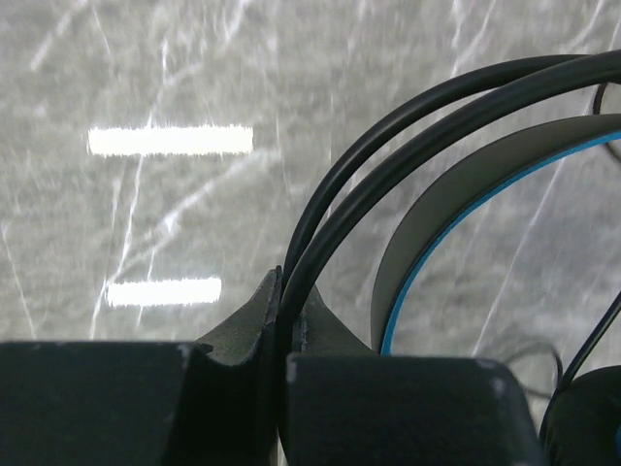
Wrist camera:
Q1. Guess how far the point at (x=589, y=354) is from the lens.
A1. 0.318 m

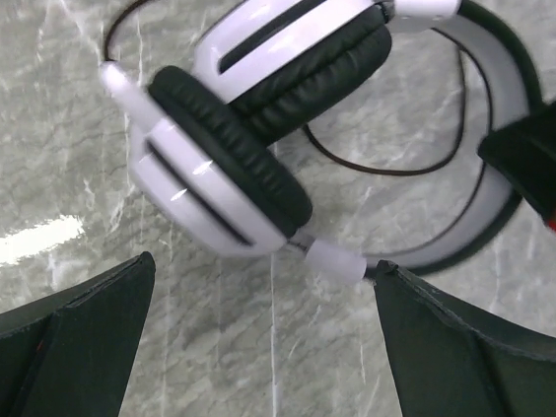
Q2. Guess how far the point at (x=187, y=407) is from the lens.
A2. 0.256 m

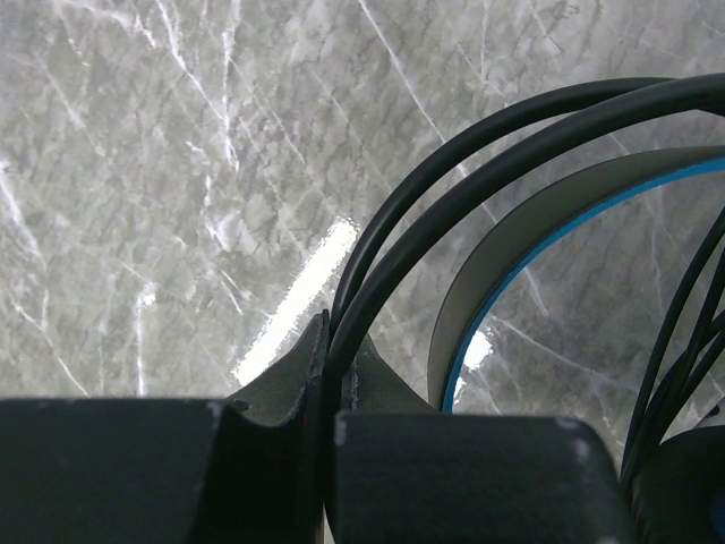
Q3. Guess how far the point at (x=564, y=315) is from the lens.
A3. 0.251 m

